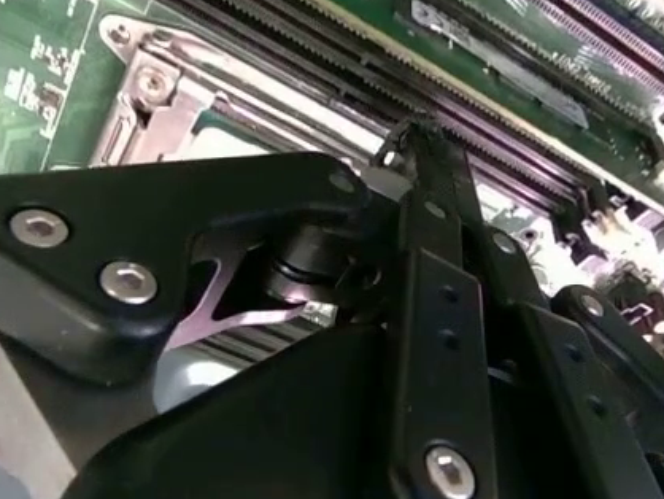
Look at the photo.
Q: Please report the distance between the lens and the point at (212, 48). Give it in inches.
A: Approximately 6.1 in
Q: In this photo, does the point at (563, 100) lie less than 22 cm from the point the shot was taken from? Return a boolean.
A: True
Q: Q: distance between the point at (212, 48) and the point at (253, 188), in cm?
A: Approximately 6.7 cm
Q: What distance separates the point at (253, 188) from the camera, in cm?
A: Approximately 10.3 cm
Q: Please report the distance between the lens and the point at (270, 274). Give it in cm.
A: Approximately 11.3 cm
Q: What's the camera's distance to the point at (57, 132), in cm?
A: Approximately 18.3 cm
